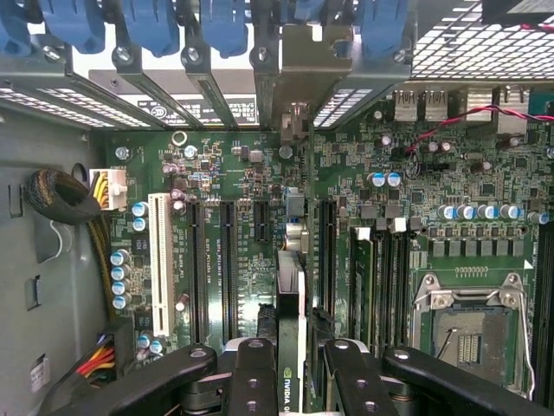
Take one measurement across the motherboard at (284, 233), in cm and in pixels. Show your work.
Real span ≈ 27.5 cm
Endpoints: (112, 219), (538, 255)
Span in the image = √((538 - 112)² + (255 - 219)²) = 428 px
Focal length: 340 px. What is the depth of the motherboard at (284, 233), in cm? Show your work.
Depth = focal length · real span / span in the image = 340 · 27.5 / 428 = 21.8 cm
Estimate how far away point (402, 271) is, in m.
0.21
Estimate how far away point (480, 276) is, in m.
0.22
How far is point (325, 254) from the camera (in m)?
0.21
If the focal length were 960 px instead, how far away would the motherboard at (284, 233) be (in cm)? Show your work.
Depth = focal length · real span / span in the image = 960 · 27.5 / 428 = 61.7 cm
